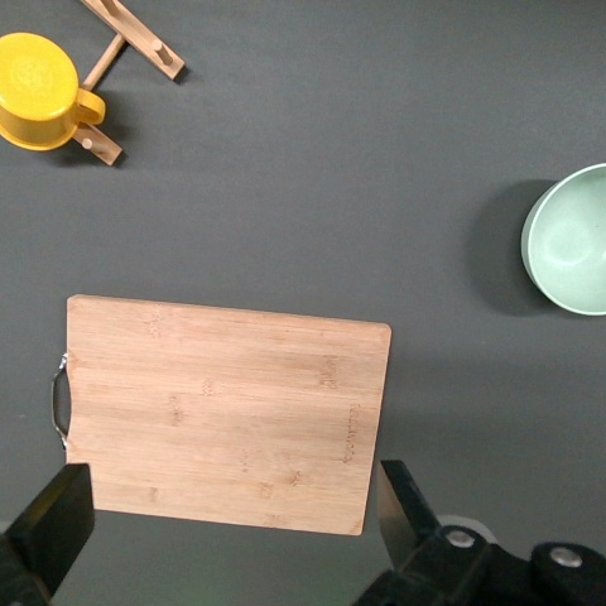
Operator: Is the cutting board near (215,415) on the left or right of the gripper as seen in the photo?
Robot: left
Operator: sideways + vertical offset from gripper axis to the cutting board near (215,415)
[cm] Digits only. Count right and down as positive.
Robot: [-5, 8]
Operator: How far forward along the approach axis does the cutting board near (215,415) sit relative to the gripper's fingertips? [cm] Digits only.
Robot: 35
